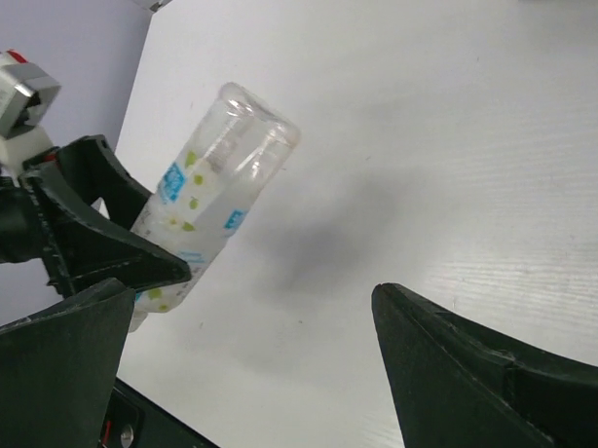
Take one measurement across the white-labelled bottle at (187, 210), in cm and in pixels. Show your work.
True size: about 6.1 cm
Edges: (157, 189), (228, 238)
Size in the image = sqrt((228 - 157)^2 + (238 - 189)^2) = 86 px
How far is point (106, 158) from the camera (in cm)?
33.8
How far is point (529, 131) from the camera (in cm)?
29.2
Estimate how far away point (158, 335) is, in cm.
57.2
